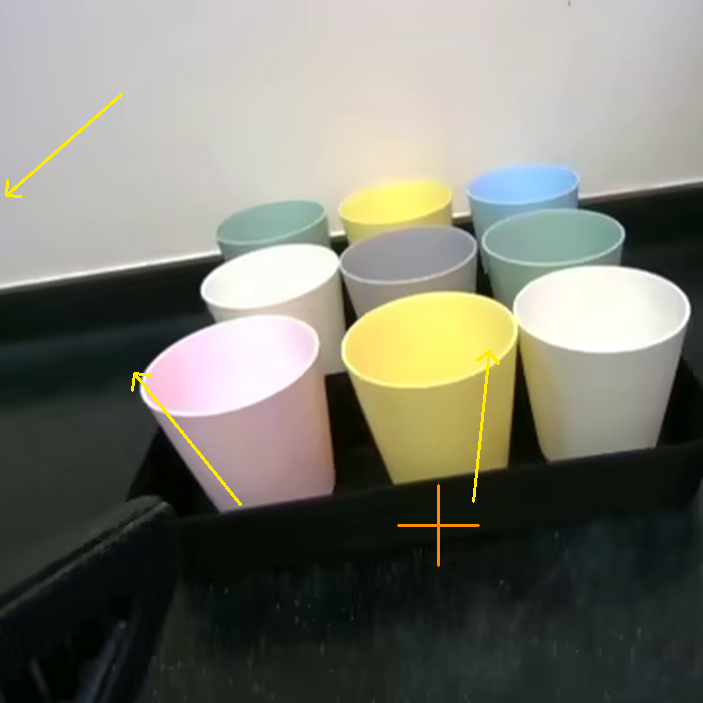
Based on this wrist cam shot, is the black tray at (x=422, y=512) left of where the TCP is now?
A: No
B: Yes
B: Yes

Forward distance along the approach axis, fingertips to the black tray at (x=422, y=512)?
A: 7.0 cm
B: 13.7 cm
B: 13.7 cm

